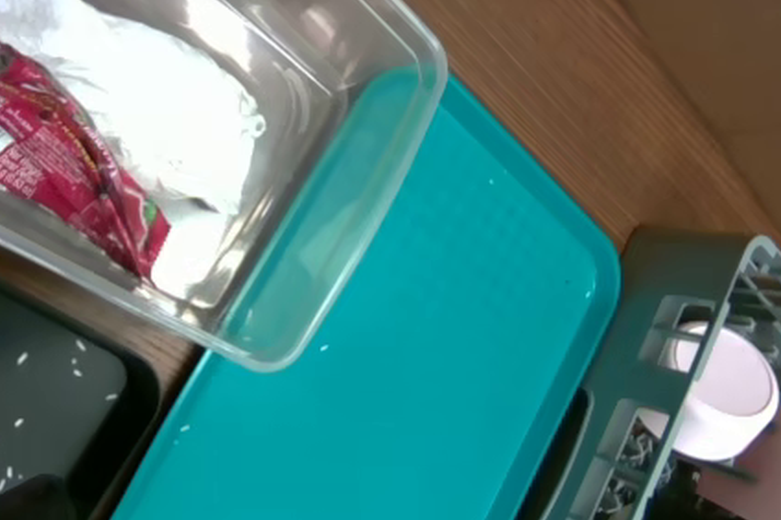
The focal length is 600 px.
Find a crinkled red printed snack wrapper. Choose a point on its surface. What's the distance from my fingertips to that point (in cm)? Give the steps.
Where the fingertips would meet: at (356, 509), depth ≈ 9.5 cm
Crinkled red printed snack wrapper: at (17, 126), depth ≈ 25.2 cm
Forward = object depth - fingertip depth = 25.2 - 9.5 = 15.7 cm
Right of the fingertips ≈ -14.6 cm
Down from the fingertips ≈ -10.6 cm
Distance = sqrt(forward^2 + right^2 + down^2) = sqrt(15.7^2 + (-14.6)^2 + (-10.6)^2) = 23.9 cm
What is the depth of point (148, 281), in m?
0.320
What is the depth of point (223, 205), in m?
0.335
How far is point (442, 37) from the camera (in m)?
0.421
